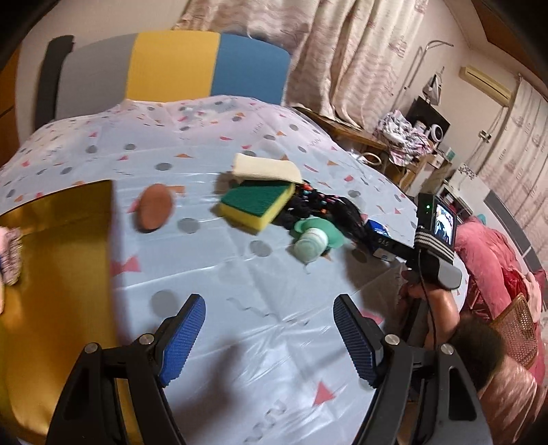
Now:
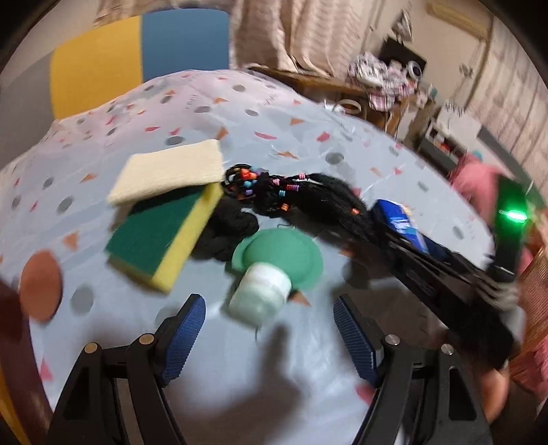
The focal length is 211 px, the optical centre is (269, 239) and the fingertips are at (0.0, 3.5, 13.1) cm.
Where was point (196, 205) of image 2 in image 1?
[284, 192]
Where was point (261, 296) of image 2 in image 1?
[316, 242]
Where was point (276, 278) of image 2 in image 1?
[324, 236]
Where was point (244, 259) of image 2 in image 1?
[302, 227]
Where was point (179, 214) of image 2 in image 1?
[275, 194]
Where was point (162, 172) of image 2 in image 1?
[269, 169]
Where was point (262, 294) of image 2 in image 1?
[317, 241]
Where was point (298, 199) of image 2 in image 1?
[332, 209]
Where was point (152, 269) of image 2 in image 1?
[259, 216]
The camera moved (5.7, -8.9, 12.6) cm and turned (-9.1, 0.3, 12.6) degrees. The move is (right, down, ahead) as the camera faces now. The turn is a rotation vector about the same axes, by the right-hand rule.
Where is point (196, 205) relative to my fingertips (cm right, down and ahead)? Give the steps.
In image 1: (284, 192)
Lens distortion: small
Corrected for the turn = (284, 192) rotated by (9.1, -0.3, -12.6) degrees = (269, 153)
Parallax in x = 269 - 196 = 73 px
Pixels from centre = 269 - 269 = 0 px
Depth = (focal length * move right - pixels from centre * move ahead) / parallax = (211 * 5.7 - 0 * 12.6) / 73 = (1202.7 - 0) / 73 = 1202.7 / 73 = 16.5 cm
Right of the camera ≈ -6.0 cm
Down from the camera ≈ -2.8 cm
Offset = (right, down, depth) - fingertips = (-6.0, -2.8, 16.5) - (0.0, 3.5, 13.1) = (-6.0, -6.3, 3.4) cm
Between the fingers? no
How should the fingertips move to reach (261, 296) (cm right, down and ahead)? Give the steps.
In image 1: (316, 242)
Lens distortion: small
Corrected for the turn = (316, 242) rotated by (9.1, -0.3, -12.6) degrees = (311, 198)
Parallax in y = 198 - 296 = -98 px
Pixels from centre = 198 - 239 = -41 px
Depth = (focal length * move down - pixels from centre * move ahead) / parallax = (211 * (-8.9) - (-41) * 12.6) / (-98) = (-1877.9 - (-516.6)) / (-98) = -1361.3 / (-98) = 13.9 cm
Right of the camera ≈ -0.6 cm
Down from the camera ≈ 3.9 cm
Offset = (right, down, depth) - fingertips = (-0.6, 3.9, 13.9) - (0.0, 3.5, 13.1) = (-0.6, 0.4, 0.8) cm
Between the fingers? maybe
